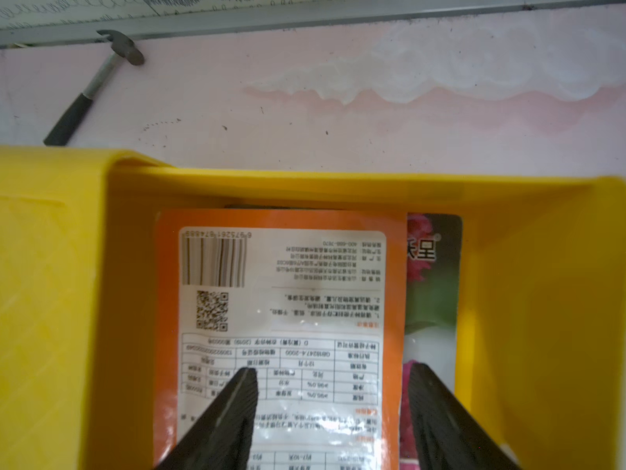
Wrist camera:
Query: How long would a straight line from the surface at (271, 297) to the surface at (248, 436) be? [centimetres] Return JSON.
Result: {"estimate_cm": 4.8}
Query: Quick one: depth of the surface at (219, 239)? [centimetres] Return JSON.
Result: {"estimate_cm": 12.2}
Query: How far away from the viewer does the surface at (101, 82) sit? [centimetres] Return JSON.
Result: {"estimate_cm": 35.0}
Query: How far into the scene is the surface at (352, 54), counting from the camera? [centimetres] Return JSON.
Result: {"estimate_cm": 28.0}
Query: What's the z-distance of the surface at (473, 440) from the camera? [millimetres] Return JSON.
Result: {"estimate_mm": 62}
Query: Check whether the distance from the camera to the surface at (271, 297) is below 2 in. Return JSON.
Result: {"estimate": false}
